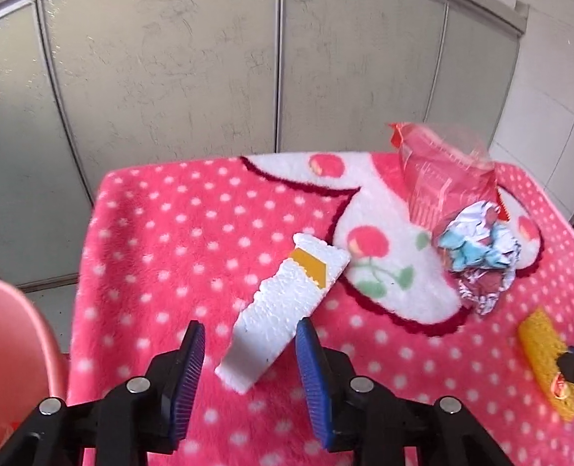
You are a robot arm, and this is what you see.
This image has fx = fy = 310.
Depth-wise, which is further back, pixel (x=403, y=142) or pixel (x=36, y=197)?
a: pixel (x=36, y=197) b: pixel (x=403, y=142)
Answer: a
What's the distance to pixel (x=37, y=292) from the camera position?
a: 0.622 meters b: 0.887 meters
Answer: a
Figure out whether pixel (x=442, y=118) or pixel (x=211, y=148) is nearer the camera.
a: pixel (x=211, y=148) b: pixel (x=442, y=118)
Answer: a
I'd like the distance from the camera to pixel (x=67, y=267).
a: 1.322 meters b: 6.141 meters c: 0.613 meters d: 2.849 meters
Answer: c
